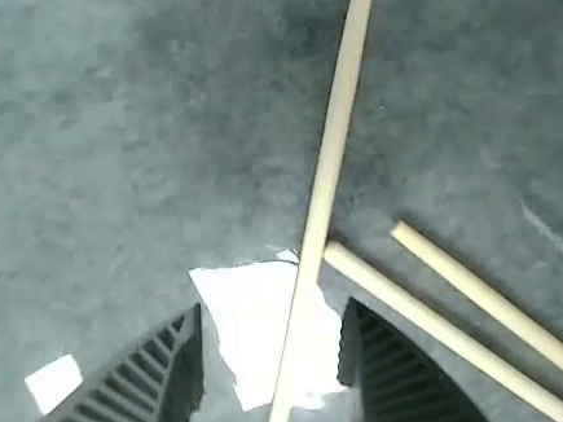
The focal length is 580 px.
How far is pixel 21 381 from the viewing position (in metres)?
0.177

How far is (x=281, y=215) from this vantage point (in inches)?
6.26

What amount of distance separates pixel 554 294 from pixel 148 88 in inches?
4.76

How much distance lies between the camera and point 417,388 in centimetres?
10.1

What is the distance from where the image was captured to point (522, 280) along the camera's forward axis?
0.525 ft

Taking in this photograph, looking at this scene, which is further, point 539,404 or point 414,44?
point 539,404

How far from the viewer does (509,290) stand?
0.528 ft

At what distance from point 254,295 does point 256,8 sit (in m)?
0.077

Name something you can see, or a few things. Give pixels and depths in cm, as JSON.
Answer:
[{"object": "slanted chopstick", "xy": [324, 201], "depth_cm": 15.7}]

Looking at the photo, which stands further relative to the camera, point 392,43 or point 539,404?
point 539,404

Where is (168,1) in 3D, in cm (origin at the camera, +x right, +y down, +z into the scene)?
(-2.8, -5.2, 14.7)

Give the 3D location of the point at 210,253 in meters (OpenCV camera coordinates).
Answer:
(-0.020, 0.012, 0.163)

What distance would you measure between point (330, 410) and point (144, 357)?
0.278 feet

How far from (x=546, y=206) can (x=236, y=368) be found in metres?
0.096

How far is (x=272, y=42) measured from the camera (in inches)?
5.82

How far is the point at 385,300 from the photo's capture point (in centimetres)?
16.1

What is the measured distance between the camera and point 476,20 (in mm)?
144
